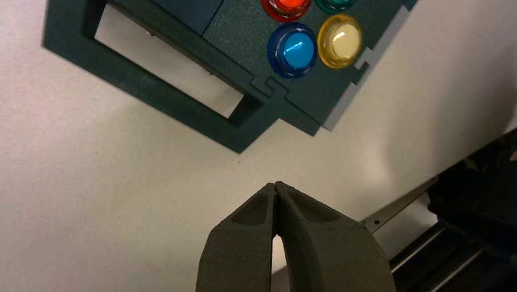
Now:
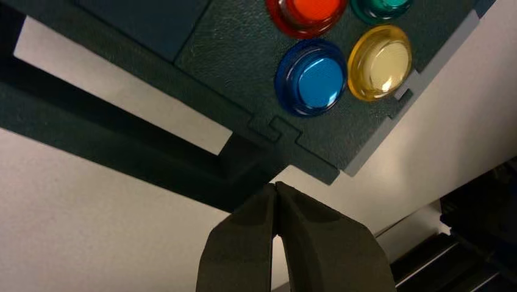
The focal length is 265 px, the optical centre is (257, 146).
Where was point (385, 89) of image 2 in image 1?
[345, 59]
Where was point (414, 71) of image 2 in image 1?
[367, 48]
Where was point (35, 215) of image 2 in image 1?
[76, 184]
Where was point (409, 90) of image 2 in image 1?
[366, 63]
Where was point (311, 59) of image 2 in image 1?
[291, 35]
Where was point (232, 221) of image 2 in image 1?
on the gripper
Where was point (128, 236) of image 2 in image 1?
[149, 208]
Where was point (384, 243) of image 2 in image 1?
[382, 238]
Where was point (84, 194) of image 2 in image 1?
[117, 166]
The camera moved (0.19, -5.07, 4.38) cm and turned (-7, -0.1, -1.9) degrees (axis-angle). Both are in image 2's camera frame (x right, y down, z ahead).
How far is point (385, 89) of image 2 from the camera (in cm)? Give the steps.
Match in image 1: (345, 59)
Lens distortion: small
With the camera's turn undone = (345, 59) rotated by (7, 0.1, 1.9) degrees = (353, 25)
Parallax in y = 25 − 89 = -64 px
Pixels from centre = 25 − 146 = -121 px
Depth = (focal length × move down − pixels from centre × move ahead) / parallax = (265 × (-5.07) − (-121) × 4.38) / (-64) = (-1343.55 − (-529.98)) / (-64) = -813.57 / (-64) = 12.7 cm
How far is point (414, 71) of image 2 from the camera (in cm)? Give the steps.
Match in image 1: (367, 48)
Lens distortion: small
With the camera's turn undone = (367, 48) rotated by (7, 0.1, 1.9) degrees = (377, 13)
Parallax in y = 13 − 71 = -58 px
Pixels from centre = 13 − 146 = -133 px
Depth = (focal length × move down − pixels from centre × move ahead) / parallax = (265 × (-5.07) − (-133) × 4.38) / (-58) = (-1343.55 − (-582.54)) / (-58) = -761.01 / (-58) = 13.1 cm
